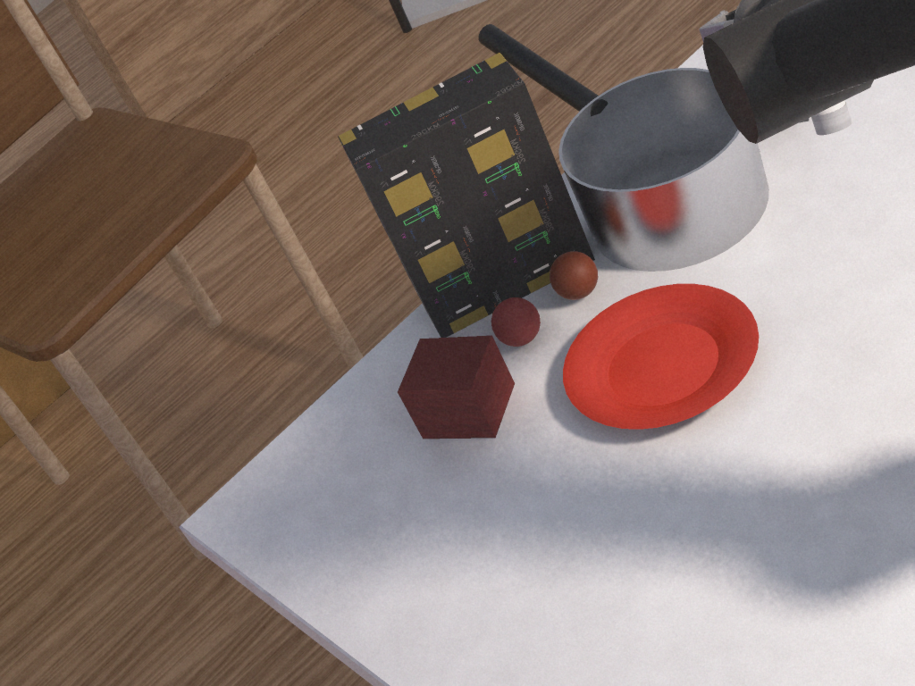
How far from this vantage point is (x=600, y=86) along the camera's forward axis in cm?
283.8

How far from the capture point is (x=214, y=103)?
330.7cm

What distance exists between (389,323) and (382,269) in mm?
148

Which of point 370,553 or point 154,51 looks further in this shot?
point 154,51

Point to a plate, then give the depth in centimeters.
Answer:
(660, 356), 129.6 centimeters

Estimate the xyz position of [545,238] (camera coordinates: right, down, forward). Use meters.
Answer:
(0.078, -0.092, 1.390)

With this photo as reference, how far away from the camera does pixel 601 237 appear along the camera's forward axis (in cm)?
139.1

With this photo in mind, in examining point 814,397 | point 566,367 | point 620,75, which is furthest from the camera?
point 620,75

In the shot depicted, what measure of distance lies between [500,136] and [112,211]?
1.03m

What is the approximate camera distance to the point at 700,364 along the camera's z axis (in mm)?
1273

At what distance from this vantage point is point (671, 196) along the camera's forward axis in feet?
4.32

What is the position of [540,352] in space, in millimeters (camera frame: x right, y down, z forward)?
(72, 8, 1359)

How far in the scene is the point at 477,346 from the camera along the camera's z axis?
129.9 centimetres

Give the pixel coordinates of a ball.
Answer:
(516, 322)

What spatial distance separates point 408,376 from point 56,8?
2953mm

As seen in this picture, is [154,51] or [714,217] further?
[154,51]

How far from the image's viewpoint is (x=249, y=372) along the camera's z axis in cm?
260.3

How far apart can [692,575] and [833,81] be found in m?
0.37

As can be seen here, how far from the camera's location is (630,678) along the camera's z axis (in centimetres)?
108.5
